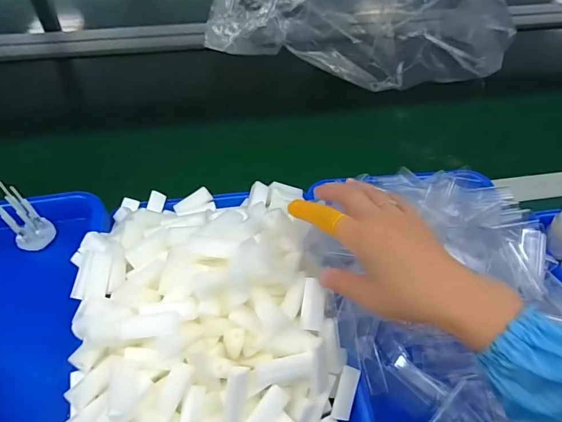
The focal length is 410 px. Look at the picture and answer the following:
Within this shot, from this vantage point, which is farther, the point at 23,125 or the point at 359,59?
the point at 23,125

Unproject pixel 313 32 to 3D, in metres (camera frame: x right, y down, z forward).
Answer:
(0.059, -0.325, 0.780)

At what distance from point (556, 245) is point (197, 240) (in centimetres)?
40.8

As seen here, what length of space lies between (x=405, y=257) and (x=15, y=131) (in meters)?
1.464

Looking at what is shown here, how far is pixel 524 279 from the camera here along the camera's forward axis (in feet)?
1.252

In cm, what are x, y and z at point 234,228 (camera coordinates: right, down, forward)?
(-4.5, 1.8, 39.5)

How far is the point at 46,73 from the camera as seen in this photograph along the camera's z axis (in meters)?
1.290

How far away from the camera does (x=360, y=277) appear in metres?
0.309

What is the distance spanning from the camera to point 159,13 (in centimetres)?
228.2

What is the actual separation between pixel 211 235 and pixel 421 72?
21.47 inches

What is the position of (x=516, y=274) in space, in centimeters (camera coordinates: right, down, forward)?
(22.2, 6.1, 38.4)

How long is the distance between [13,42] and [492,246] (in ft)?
2.958

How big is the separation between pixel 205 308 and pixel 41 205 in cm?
23.2

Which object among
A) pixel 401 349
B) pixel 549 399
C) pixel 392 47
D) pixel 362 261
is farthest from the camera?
pixel 392 47

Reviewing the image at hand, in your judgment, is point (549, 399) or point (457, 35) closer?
point (549, 399)

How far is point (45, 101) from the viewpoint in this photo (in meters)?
1.343

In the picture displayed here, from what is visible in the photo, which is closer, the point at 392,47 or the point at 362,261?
the point at 362,261

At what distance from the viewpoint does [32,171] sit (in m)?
0.726

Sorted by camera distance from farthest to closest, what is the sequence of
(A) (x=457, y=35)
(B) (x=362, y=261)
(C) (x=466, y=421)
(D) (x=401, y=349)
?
(A) (x=457, y=35) > (D) (x=401, y=349) > (C) (x=466, y=421) > (B) (x=362, y=261)

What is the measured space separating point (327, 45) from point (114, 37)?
41.7 centimetres

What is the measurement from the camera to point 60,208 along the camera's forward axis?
442 mm

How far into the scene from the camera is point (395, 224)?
12.59 inches

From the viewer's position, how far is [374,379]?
381mm
